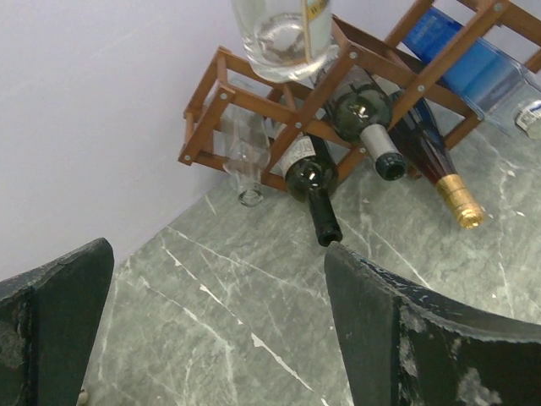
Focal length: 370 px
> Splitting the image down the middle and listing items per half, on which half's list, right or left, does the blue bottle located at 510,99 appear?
right
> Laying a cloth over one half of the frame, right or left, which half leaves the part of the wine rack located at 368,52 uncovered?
left
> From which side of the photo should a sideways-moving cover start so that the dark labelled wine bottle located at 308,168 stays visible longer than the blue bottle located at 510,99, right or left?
right
